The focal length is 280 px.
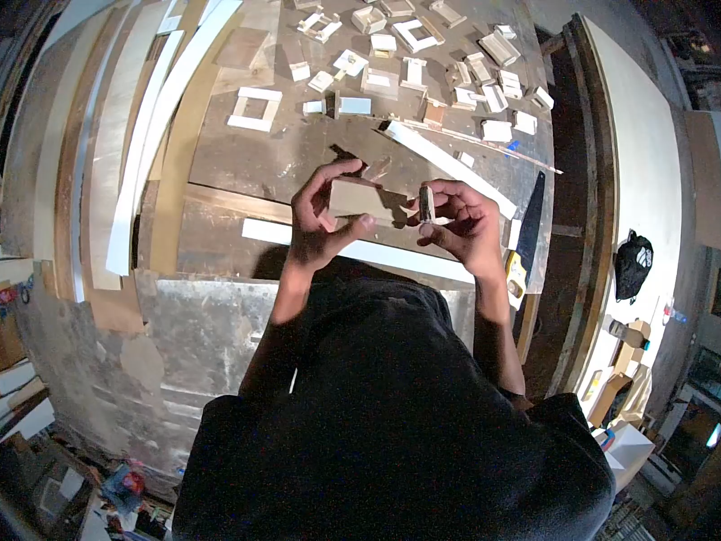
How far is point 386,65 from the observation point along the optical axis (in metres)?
0.569

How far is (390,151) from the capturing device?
0.615m

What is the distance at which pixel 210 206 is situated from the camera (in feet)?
1.907

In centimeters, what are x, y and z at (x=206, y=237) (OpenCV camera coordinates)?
(-36.9, -8.0, 59.3)

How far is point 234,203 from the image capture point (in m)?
0.592

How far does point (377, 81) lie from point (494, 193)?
0.403m

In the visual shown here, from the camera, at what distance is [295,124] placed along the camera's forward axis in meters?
0.579

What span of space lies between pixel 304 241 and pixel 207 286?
3.937 feet

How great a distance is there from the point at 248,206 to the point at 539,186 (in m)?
0.783

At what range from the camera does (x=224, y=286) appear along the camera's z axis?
127.3cm

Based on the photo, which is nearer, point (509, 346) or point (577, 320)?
point (509, 346)

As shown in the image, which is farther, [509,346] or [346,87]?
[346,87]

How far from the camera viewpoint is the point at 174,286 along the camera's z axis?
48.10 inches

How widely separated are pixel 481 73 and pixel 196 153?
767 millimetres

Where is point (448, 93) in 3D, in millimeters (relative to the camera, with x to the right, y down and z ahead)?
(236, -460, 598)

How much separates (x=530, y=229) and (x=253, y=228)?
0.726 m

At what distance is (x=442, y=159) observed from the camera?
2.025 feet

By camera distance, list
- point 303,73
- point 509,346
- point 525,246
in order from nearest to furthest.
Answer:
point 509,346, point 303,73, point 525,246

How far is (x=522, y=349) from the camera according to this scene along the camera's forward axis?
1.410 metres

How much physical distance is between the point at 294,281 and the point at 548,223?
2.423ft

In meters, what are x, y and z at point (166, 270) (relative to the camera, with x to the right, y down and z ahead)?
(-0.493, -0.001, 0.585)

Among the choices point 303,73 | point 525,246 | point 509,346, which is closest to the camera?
point 509,346
